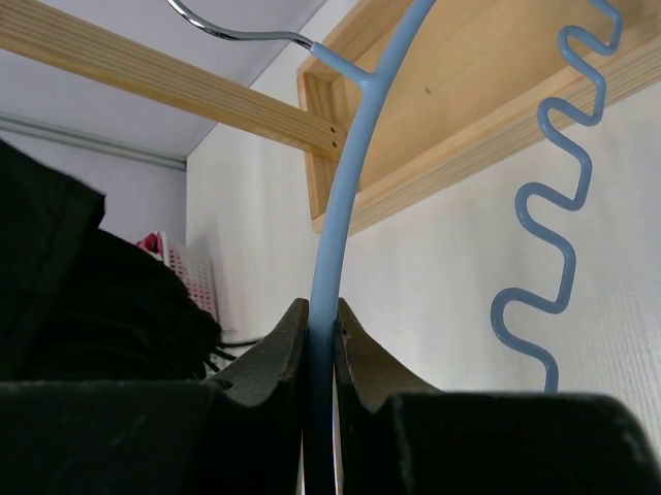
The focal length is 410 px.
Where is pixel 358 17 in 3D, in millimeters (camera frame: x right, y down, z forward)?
(33, -270, 462)

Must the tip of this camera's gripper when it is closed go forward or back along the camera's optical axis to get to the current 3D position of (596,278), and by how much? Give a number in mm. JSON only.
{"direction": "forward", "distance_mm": 137}

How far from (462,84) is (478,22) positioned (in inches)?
2.32

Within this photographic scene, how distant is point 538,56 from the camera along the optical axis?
0.33 meters

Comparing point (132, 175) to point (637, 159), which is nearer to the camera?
point (637, 159)

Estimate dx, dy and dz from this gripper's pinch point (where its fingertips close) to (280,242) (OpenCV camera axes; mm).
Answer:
(-73, -33, 471)

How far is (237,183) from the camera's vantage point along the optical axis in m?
0.77

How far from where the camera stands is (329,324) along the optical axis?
11.4 centimetres

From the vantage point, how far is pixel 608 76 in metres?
0.27

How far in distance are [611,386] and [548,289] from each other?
3.03 inches

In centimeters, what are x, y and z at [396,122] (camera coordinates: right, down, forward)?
(7.4, -14.4, 45.2)

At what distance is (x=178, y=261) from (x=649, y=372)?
68.3 centimetres

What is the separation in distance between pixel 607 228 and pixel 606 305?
5.5cm

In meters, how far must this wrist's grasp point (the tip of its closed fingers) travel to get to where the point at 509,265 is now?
0.24

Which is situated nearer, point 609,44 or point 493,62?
point 609,44

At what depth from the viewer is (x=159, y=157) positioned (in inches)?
40.21

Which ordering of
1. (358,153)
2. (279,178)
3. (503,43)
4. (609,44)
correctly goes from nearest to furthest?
(358,153) → (609,44) → (503,43) → (279,178)

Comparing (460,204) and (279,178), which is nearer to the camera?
(460,204)

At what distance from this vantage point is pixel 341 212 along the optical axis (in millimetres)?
124

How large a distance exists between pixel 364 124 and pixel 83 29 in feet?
1.09

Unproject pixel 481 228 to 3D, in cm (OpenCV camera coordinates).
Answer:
(13.5, -2.0, 36.1)

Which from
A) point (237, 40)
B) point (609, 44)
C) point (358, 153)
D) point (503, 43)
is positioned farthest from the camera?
point (237, 40)

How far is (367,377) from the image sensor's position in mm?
82

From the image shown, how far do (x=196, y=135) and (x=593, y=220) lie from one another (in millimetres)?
874

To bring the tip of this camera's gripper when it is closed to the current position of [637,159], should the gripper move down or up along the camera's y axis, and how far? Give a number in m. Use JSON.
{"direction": "up", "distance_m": 0.083}

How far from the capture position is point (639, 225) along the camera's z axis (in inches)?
10.63

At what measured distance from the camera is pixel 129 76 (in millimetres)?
350
